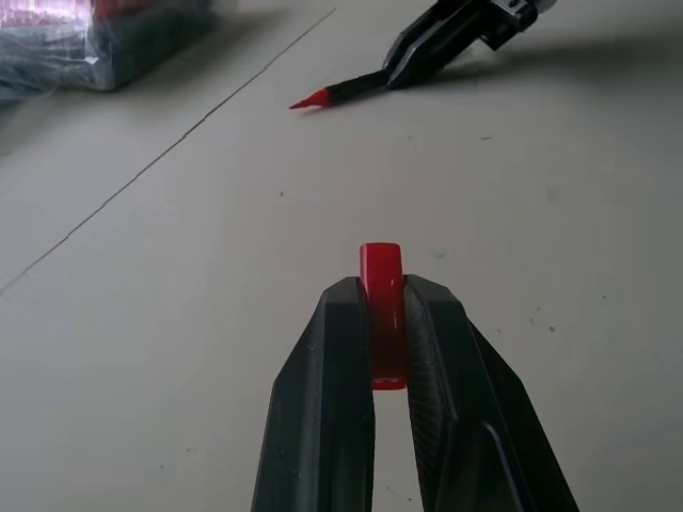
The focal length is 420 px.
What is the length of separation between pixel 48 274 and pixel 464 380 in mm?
209

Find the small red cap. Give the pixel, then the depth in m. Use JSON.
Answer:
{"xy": [382, 309], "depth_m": 0.091}

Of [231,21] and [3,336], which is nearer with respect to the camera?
[3,336]

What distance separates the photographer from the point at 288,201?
0.21 meters

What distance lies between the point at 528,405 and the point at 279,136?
8.83 inches

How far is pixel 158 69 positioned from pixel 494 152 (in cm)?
28.9

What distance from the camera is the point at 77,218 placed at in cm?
22.6

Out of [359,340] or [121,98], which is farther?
[121,98]

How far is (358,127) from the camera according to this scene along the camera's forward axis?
0.819 feet

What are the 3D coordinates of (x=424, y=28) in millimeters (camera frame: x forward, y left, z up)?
(267, -53, 147)

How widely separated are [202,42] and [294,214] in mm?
271

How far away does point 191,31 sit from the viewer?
39.7 cm

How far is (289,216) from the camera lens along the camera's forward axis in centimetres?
20.5

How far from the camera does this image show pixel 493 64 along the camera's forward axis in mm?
279

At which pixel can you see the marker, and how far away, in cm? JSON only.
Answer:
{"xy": [342, 91], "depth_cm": 27.4}

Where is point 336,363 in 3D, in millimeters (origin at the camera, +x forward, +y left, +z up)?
(66, 1, -17)

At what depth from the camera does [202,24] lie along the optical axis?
1.334 ft

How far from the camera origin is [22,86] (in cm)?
34.0
